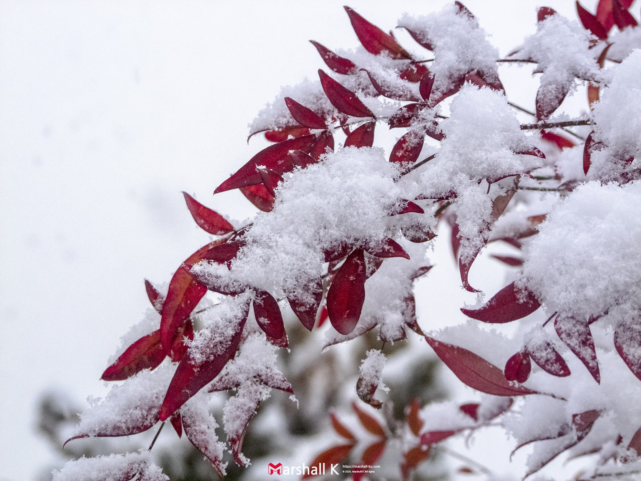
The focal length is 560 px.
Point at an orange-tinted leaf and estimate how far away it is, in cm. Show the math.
Position in the image: (476, 370)
Endpoints: (425, 337), (535, 392)
Span in the image = √((535 - 425)² + (392 - 337)²) = 123 px
Real span ≈ 5.3 cm
Distance from the camera = focal length × real span / span in the image = 560 × 5.3 / 123 = 24.1 cm
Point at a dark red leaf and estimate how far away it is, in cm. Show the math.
Position in the image: (200, 371)
Endpoints: (160, 415), (248, 302)
Span in the image = √((248 - 160)² + (415 - 302)²) = 143 px
Real span ≈ 5.3 cm
Distance from the camera = focal length × real span / span in the image = 560 × 5.3 / 143 = 20.8 cm
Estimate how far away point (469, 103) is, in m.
0.216
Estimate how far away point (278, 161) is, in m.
0.240
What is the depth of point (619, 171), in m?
0.217
